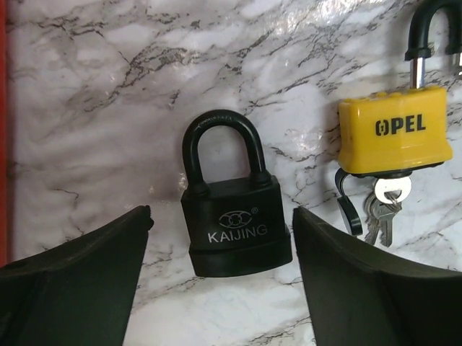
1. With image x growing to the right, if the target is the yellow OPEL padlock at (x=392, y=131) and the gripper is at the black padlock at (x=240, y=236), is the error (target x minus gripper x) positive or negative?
Positive.
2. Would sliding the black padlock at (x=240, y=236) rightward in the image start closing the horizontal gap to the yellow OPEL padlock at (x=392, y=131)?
Yes.
